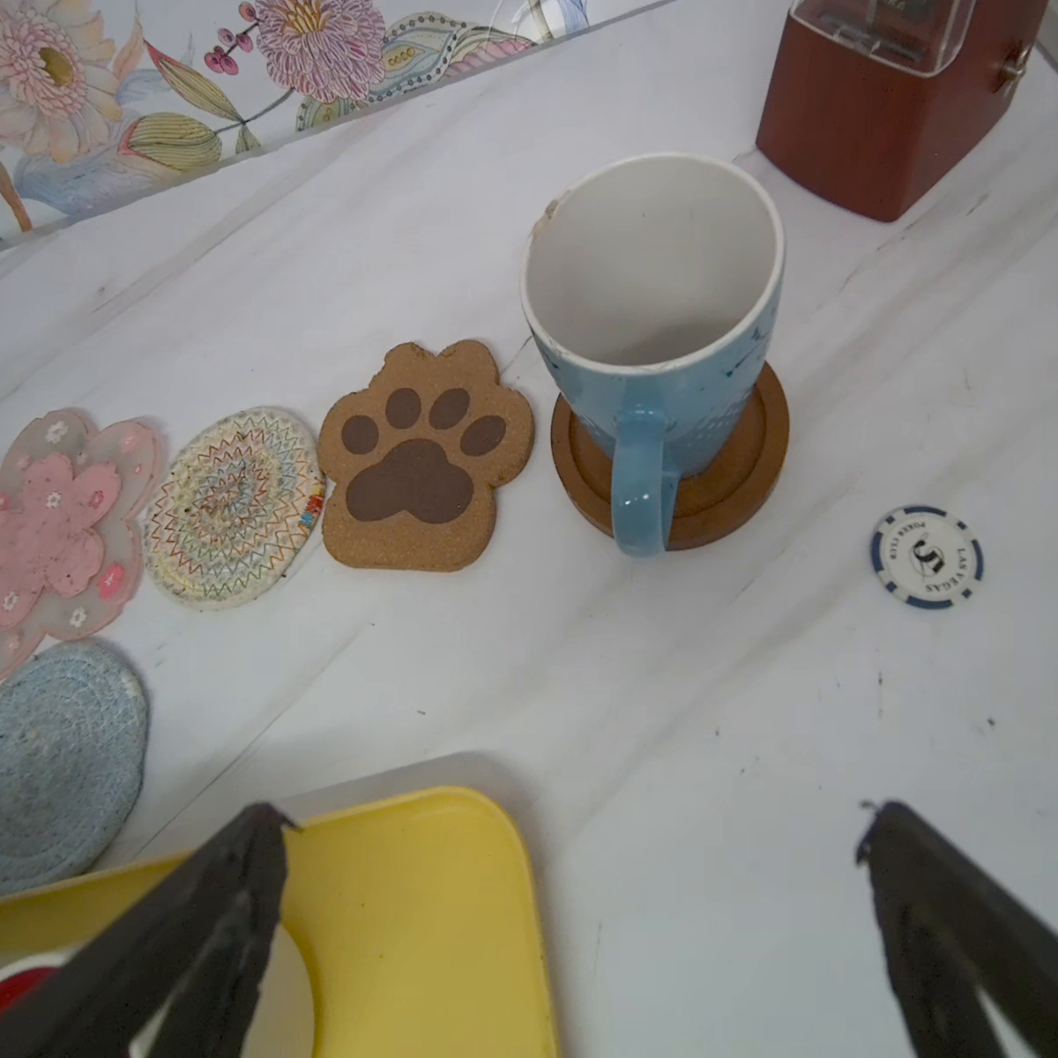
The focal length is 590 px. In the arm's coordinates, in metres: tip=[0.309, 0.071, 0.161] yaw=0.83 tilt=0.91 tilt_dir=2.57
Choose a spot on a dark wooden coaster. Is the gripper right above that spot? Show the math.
Dark wooden coaster: pixel (733, 475)
Where the gripper would land: (646, 807)
Error right in the image ≈ 0.047 m
Error up in the image ≈ 0.123 m
Image right, in the arm's axes = (cos(yaw), sin(yaw)) = (cos(0.83), sin(0.83)) = (0.675, 0.738)
Image up, in the arm's axes = (-sin(yaw), cos(yaw)) = (-0.738, 0.675)
Move = error right · image right + error up · image up = 0.047 · (0.675, 0.738) + 0.123 · (-0.738, 0.675) = (-0.059, 0.118) m
Target = tip + move = (0.309, 0.071) + (-0.059, 0.118) = (0.250, 0.189) m
Distance to move = √((-0.059)² + 0.118²) = 0.132 m
Lined up (within 0.02 m)? 0.132 ≥ 0.02, so no
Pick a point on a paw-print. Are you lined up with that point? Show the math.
Paw-print: pixel (421, 459)
Where the gripper would land: (646, 807)
Error right in the image ≈ -0.103 m
Error up in the image ≈ 0.150 m
Image right, in the arm's axes = (cos(yaw), sin(yaw)) = (cos(0.83), sin(0.83)) = (0.675, 0.738)
Image up, in the arm's axes = (-sin(yaw), cos(yaw)) = (-0.738, 0.675)
Move = error right · image right + error up · image up = -0.103 · (0.675, 0.738) + 0.150 · (-0.738, 0.675) = (-0.180, 0.025) m
Target = tip + move = (0.309, 0.071) + (-0.180, 0.025) = (0.129, 0.096) m
Distance to move = √((-0.180)² + 0.025²) = 0.182 m
Lined up (within 0.02 m)? 0.182 ≥ 0.02, so no
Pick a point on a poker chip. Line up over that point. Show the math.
Poker chip: pixel (926, 556)
Where the gripper would land: (646, 807)
Error right in the image ≈ 0.119 m
Error up in the image ≈ 0.085 m
Image right, in the arm's axes = (cos(yaw), sin(yaw)) = (cos(0.83), sin(0.83)) = (0.675, 0.738)
Image up, in the arm's axes = (-sin(yaw), cos(yaw)) = (-0.738, 0.675)
Move = error right · image right + error up · image up = 0.119 · (0.675, 0.738) + 0.085 · (-0.738, 0.675) = (0.018, 0.145) m
Target = tip + move = (0.309, 0.071) + (0.018, 0.145) = (0.327, 0.216) m
Distance to move = √(0.018² + 0.145²) = 0.146 m
Lined up to begin with (within 0.02 m)? 0.146 ≥ 0.02, so no
